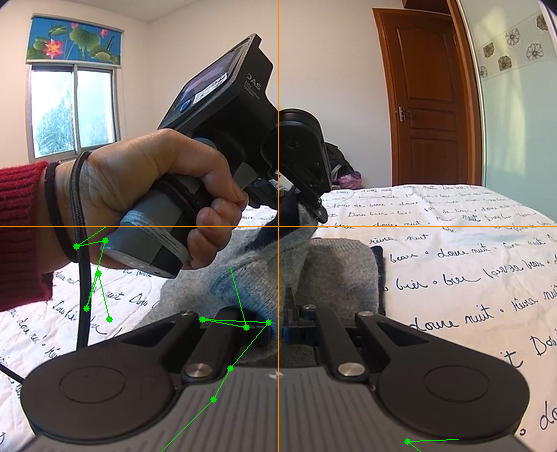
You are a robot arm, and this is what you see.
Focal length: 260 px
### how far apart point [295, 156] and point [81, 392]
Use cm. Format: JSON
{"answer_cm": 19.0}

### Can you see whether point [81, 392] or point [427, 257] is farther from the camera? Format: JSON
{"answer": "point [427, 257]"}

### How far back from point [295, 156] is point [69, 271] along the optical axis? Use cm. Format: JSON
{"answer_cm": 19.1}

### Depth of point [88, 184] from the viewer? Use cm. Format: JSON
{"answer_cm": 11.2}

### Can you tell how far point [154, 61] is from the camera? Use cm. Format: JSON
{"answer_cm": 240.8}

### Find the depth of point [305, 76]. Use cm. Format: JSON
{"answer_cm": 217.9}

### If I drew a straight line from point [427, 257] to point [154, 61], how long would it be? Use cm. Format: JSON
{"answer_cm": 342.8}

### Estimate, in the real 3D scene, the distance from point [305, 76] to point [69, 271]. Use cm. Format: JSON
{"answer_cm": 248.9}

